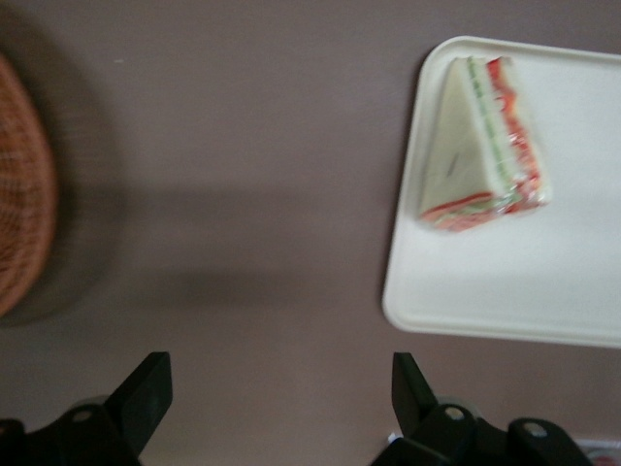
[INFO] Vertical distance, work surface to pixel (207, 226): 0.000 m.
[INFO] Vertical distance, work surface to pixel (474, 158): 0.075 m.
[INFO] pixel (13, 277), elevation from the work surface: 0.054 m.
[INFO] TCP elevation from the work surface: 0.197 m.
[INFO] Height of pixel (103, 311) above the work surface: 0.000 m.
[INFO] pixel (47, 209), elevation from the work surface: 0.055 m.
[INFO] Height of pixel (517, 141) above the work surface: 0.076 m.
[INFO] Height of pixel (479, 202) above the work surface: 0.091 m.
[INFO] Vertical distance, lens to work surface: 0.342 m.
